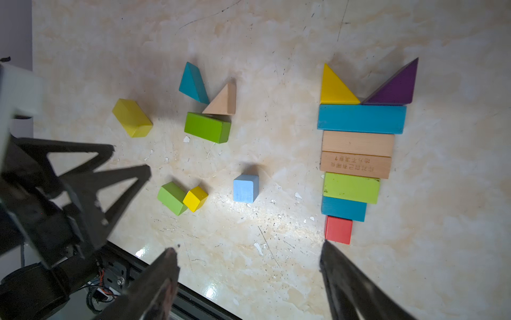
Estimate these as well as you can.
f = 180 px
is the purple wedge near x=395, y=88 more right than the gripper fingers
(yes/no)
Yes.
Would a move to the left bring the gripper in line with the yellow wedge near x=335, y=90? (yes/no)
No.
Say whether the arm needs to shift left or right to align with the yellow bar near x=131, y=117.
left
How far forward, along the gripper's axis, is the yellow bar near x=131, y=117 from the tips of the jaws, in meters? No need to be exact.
0.23
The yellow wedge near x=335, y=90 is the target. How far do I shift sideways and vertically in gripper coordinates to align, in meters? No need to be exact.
right by 0.10; up by 0.06
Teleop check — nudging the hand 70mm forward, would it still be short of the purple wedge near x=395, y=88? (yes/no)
Yes.
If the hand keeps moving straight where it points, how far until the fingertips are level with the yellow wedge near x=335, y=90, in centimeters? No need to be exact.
15
